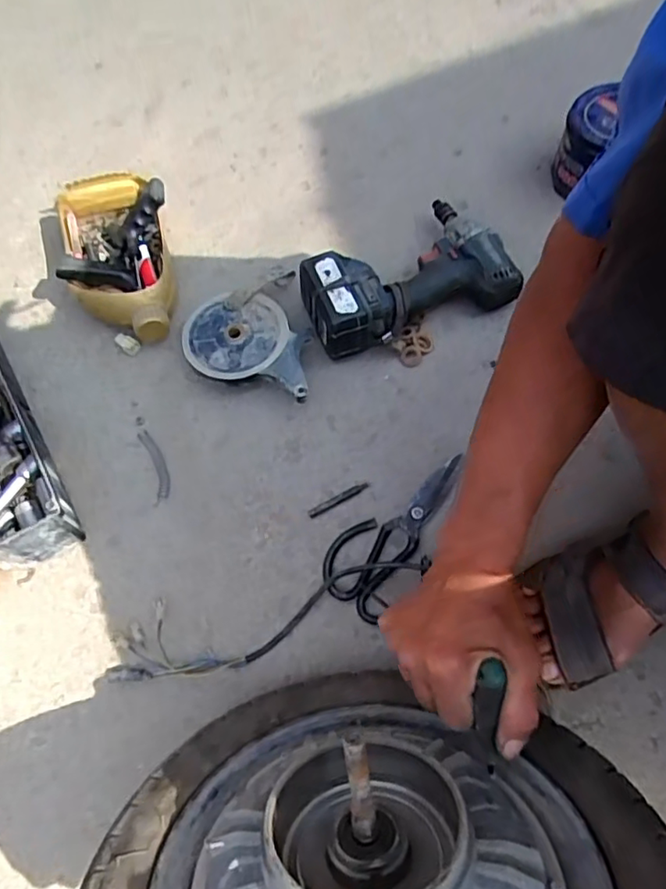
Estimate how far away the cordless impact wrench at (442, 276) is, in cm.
67.8
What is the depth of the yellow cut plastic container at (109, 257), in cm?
69.0
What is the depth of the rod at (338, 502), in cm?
61.7
